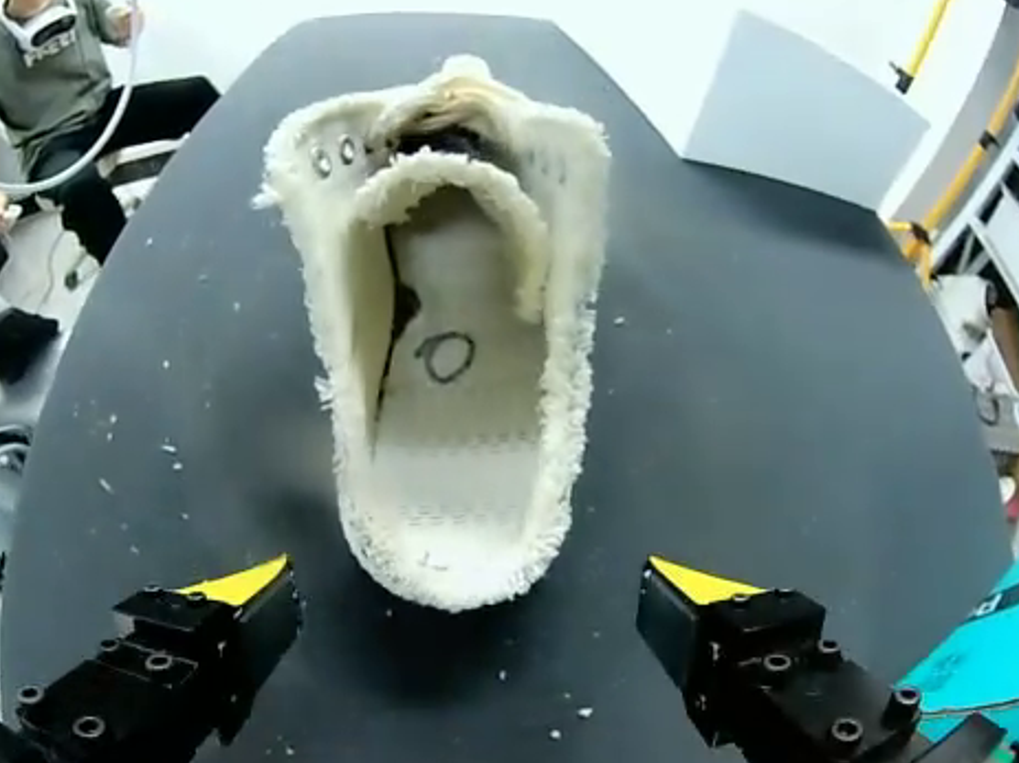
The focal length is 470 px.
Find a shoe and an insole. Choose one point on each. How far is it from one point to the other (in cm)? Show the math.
Shoe: at (454, 511), depth ~ 15.2 cm
Insole: at (458, 416), depth ~ 16.9 cm
Gap across the image ~ 3.1 cm
Depth gap = 16.9 - 15.2 = 1.7 cm
Distance = sqrt(gap across the image**2 + depth gap**2) = sqrt(3.1**2 + 1.7**2) = 3.5 cm
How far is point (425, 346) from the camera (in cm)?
18.1
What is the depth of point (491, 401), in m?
0.172
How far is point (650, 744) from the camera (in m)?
0.127
